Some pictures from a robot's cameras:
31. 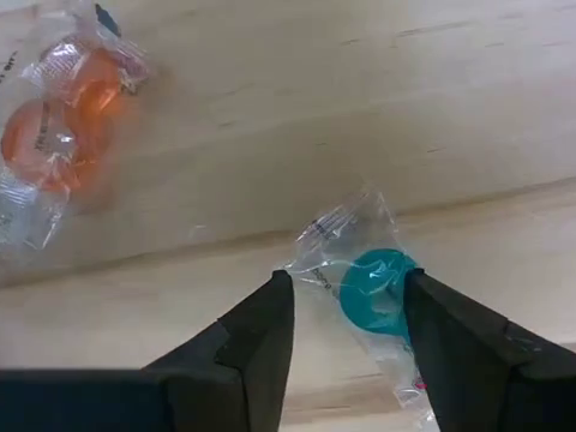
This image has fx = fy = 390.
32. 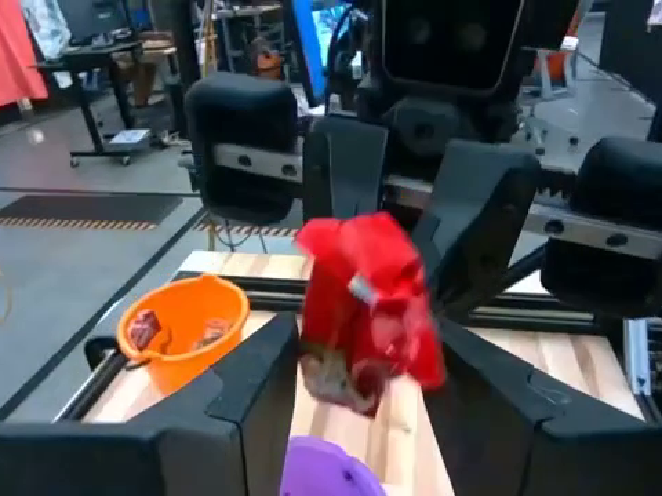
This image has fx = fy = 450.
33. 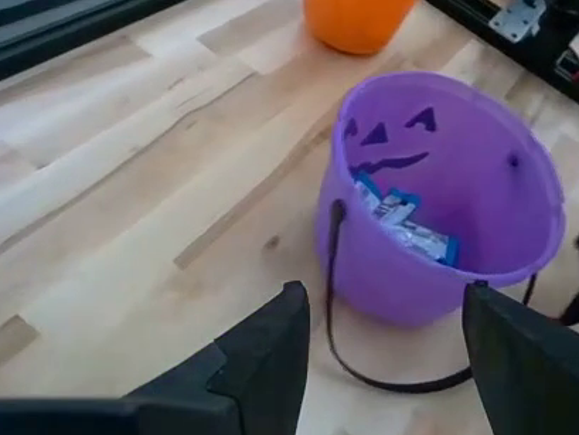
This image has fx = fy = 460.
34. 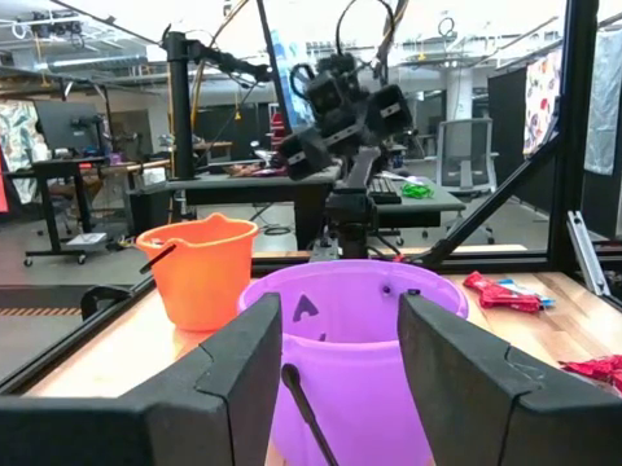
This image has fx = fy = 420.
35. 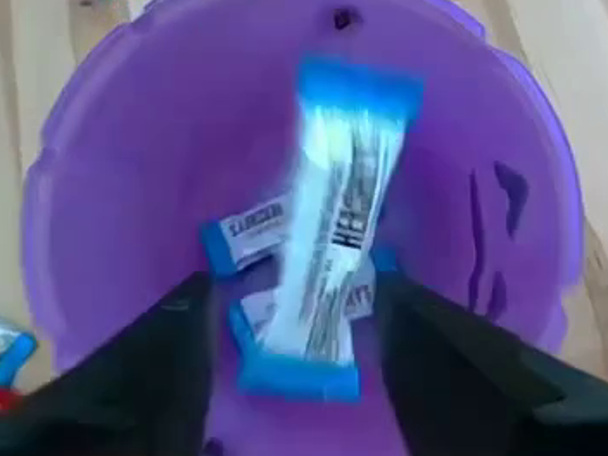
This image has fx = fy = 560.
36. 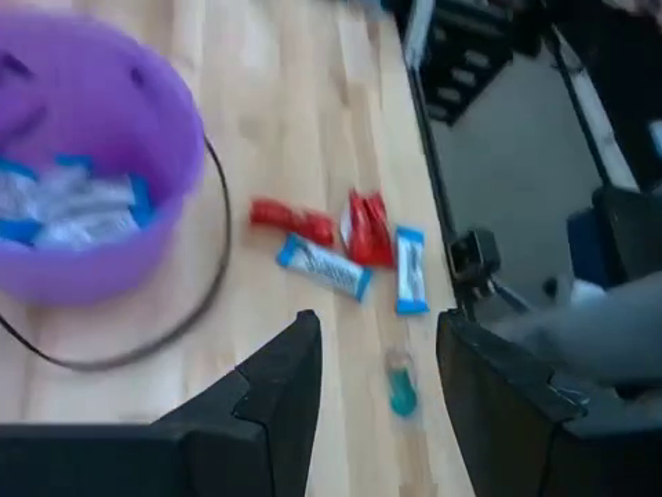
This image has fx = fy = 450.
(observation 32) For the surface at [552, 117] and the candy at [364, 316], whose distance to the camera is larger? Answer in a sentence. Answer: In terms of distance to the camera, between the surface at [552, 117] and the candy at [364, 316] the larger belongs to the surface at [552, 117].
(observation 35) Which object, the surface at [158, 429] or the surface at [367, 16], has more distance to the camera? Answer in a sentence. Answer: Seen from the camera, of the surface at [158, 429] and the surface at [367, 16] the further one is the surface at [367, 16].
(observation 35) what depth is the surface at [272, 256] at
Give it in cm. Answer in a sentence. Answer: The distance from the camera to the surface at [272, 256] is 28.7 centimetres.
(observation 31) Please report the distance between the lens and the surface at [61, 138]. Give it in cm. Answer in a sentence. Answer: The surface at [61, 138] lies at roughly 11.7 centimetres from the camera.
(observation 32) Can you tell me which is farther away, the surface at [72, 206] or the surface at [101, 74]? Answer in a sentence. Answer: Looking at the surface at [72, 206] and the surface at [101, 74], the one further back is the surface at [101, 74].
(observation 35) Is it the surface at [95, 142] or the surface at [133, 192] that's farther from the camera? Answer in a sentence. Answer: Of the surface at [95, 142] and the surface at [133, 192], the more remote from the camera is the surface at [133, 192].
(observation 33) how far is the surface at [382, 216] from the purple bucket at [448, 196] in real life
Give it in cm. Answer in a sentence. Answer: The direct distance between the purple bucket at [448, 196] and the surface at [382, 216] works out to 6.6 centimetres.
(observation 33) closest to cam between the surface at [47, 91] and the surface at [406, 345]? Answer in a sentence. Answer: In the comparison between the surface at [47, 91] and the surface at [406, 345], the closer to the camera is the surface at [406, 345].
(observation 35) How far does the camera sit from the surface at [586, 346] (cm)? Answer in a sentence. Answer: The surface at [586, 346] is at a depth of 27.6 centimetres.
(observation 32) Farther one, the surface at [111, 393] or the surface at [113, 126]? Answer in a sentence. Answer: Between the surface at [113, 126] and the surface at [111, 393], the one that lies farther from the camera is the surface at [113, 126].
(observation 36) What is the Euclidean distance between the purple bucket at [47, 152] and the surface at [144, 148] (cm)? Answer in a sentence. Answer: Going straight from the purple bucket at [47, 152] to the surface at [144, 148] covers 7.8 centimetres.
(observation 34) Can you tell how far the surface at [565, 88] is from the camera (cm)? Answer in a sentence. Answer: The depth of the surface at [565, 88] is 66.8 centimetres.
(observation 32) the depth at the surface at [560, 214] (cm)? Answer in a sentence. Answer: The surface at [560, 214] lies at roughly 15.6 centimetres from the camera.
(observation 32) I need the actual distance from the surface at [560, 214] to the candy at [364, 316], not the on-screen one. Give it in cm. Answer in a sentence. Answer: The surface at [560, 214] and the candy at [364, 316] are 10.2 centimetres apart.
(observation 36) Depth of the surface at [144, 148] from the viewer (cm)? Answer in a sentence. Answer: The surface at [144, 148] sits 37.0 centimetres from the camera.
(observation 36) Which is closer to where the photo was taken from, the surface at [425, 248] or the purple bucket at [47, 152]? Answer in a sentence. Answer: The surface at [425, 248] and the purple bucket at [47, 152] differ in depth, and the closer of them is the purple bucket at [47, 152].
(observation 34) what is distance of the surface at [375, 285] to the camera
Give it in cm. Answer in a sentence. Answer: The estimated depth of the surface at [375, 285] from the camera is 41.0 centimetres.
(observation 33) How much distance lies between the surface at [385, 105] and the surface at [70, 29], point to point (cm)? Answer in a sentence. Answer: The Euclidean distance from the surface at [385, 105] to the surface at [70, 29] measures 31.7 centimetres.
